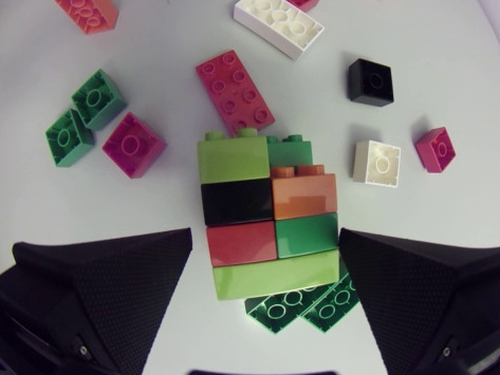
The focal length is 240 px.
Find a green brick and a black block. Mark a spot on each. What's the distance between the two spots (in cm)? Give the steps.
Green brick: at (232, 157), depth ≈ 10.5 cm
Black block: at (237, 201), depth ≈ 10.5 cm
Offset across the image ≈ 1.9 cm
Depth offset = 10.5 − 10.5 = 0.0 cm
Distance = √(offset across the image² + depth offset²) = √(1.9² + 0.0²) = 1.9 cm
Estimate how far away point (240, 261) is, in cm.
10.5
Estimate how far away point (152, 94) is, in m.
0.158
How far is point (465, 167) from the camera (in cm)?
21.1
